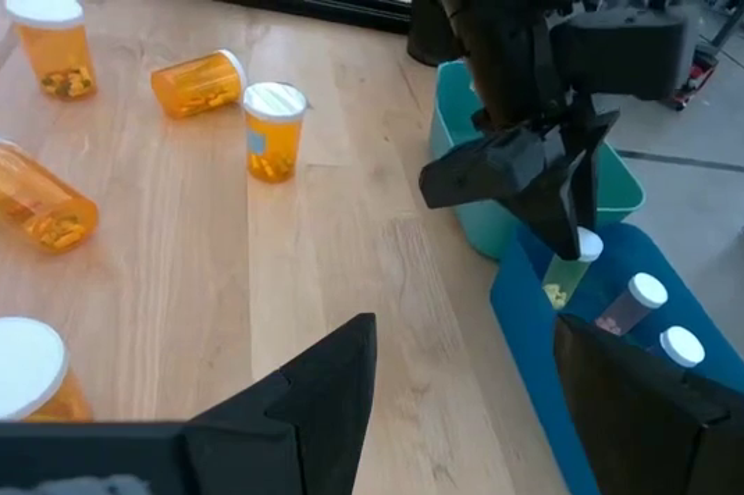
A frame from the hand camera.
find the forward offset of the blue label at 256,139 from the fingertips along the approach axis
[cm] About 25.1 cm, forward only.
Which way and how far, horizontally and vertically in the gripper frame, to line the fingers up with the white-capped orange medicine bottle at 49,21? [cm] In the gripper's own frame, pointing the fingers straight at the white-capped orange medicine bottle at 49,21 calls for a shift of 27.7 cm to the left and 9.9 cm up.
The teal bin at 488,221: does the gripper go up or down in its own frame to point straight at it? In the gripper's frame, the vertical direction toward the teal bin at 488,221 is down.
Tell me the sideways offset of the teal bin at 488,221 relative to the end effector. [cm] Roughly 4.2 cm to the right for the teal bin at 488,221.
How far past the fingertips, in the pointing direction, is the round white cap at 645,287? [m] 0.187 m or so.
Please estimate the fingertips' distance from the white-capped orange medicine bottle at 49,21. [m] It measures 0.393 m.
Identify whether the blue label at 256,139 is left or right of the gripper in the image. left
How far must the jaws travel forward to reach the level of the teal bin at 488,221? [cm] That'd be 23.6 cm.
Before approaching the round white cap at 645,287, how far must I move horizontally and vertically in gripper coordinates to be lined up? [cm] The in-plane displacement from the gripper axis to the round white cap at 645,287 amounts to 14.6 cm to the right and 7.6 cm down.
